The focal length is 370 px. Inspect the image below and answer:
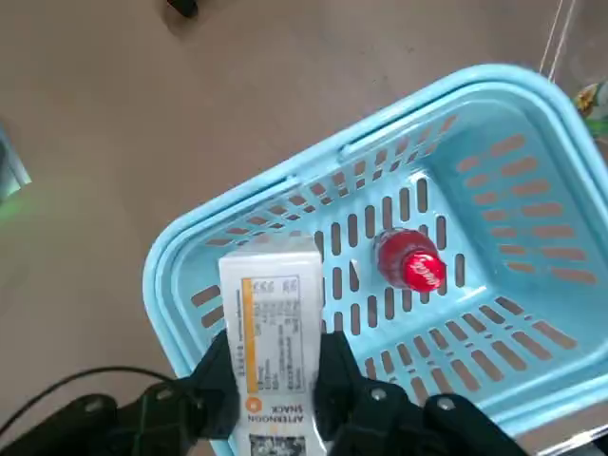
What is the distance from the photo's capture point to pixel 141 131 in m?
0.46

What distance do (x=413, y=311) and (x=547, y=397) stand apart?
188 millimetres

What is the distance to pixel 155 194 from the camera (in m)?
0.46

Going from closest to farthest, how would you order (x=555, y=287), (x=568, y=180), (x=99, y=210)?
(x=568, y=180) → (x=555, y=287) → (x=99, y=210)

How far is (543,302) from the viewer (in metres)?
0.32

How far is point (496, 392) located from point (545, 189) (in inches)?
6.01

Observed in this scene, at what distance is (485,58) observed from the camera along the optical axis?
40.8 centimetres

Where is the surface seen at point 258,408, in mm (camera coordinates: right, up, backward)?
(-16, -59, -122)

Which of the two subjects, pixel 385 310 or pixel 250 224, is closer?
pixel 250 224

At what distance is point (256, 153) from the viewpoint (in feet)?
1.44

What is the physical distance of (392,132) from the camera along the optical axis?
0.25 meters

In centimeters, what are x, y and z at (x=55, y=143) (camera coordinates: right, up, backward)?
(-32.3, 11.3, -46.8)

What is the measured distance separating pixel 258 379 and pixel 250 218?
0.18m

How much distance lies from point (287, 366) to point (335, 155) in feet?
0.56

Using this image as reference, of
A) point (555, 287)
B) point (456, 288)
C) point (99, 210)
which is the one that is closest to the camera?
point (555, 287)

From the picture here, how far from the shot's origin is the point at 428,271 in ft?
0.77

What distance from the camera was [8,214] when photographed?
1.570 ft

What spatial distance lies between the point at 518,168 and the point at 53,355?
0.58 meters

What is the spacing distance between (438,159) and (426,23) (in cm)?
15.9

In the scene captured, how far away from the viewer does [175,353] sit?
10.47 inches

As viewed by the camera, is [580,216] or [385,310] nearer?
[580,216]

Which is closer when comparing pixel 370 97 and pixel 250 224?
pixel 250 224

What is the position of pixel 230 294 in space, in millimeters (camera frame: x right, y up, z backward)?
(-24, -20, -117)
